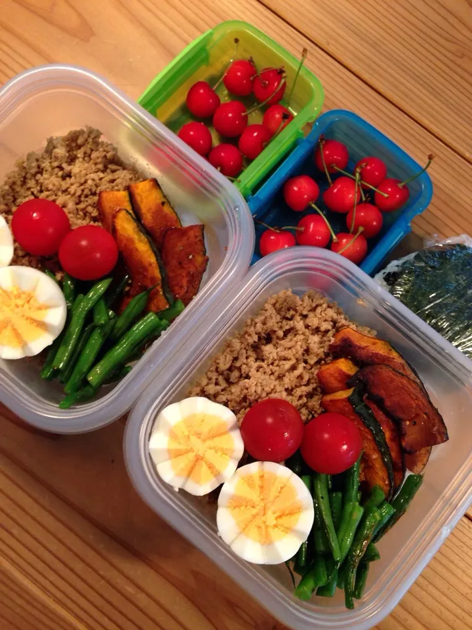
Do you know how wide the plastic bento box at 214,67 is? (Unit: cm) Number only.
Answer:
9
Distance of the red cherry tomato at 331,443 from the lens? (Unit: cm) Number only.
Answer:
32
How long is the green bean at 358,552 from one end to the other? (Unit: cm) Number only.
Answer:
5
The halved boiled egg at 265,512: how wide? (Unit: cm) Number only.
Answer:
4
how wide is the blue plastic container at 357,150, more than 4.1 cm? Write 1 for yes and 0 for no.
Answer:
1
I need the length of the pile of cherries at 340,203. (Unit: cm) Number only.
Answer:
11
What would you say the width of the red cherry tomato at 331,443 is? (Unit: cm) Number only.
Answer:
3
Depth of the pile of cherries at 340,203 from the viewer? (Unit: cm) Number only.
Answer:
40
